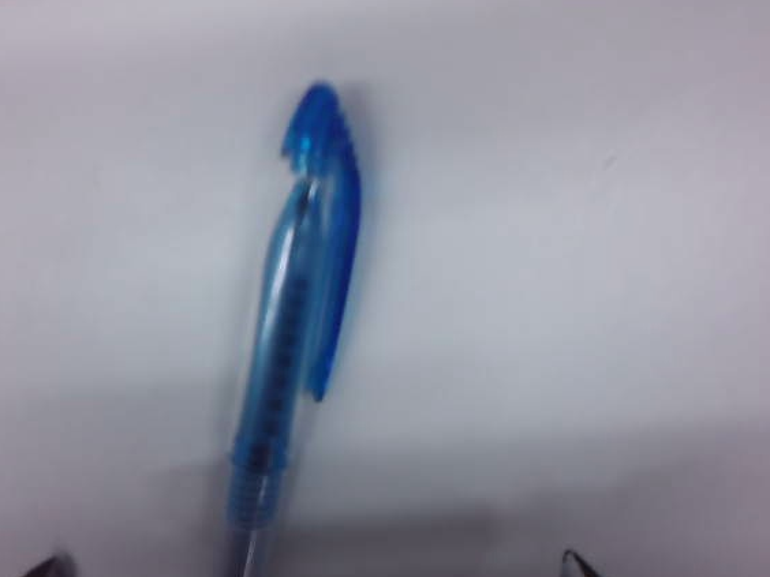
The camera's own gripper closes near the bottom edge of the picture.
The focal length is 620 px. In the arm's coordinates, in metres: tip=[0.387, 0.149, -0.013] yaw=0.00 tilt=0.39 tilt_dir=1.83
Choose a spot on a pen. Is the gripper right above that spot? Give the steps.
Pen: pixel (271, 446)
Going straight down, the gripper lands at: (352, 469)
Gap right in the picture ≈ -0.015 m
Gap up in the picture ≈ 0.008 m
Picture right, in the arm's axes = (cos(yaw), sin(yaw)) = (cos(0.00), sin(0.00)) = (1.000, 0.000)
Picture up, in the arm's axes = (-sin(yaw), cos(yaw)) = (0.000, 1.000)
Move = gap right × picture right + gap up × picture up = -0.015 × (1.000, 0.000) + 0.008 × (0.000, 1.000) = (-0.015, 0.008) m
Target = tip + move = (0.387, 0.149) + (-0.015, 0.008) = (0.372, 0.157) m
Length of the move = √((-0.015)² + 0.008²) = 0.017 m
Lined up (within 0.02 m)? 0.017 < 0.02, so yes
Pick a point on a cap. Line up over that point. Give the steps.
Cap: pixel (317, 228)
Going straight down, the gripper lands at: (352, 469)
Gap right in the picture ≈ -0.005 m
Gap up in the picture ≈ 0.050 m
Picture right, in the arm's axes = (cos(yaw), sin(yaw)) = (cos(0.00), sin(0.00)) = (1.000, 0.000)
Picture up, in the arm's axes = (-sin(yaw), cos(yaw)) = (0.000, 1.000)
Move = gap right × picture right + gap up × picture up = -0.005 × (1.000, 0.000) + 0.050 × (0.000, 1.000) = (-0.005, 0.050) m
Target = tip + move = (0.387, 0.149) + (-0.005, 0.050) = (0.382, 0.199) m
Length of the move = √((-0.005)² + 0.050²) = 0.050 m
Lined up before the move (within 0.02 m)? 0.050 ≥ 0.02, so no
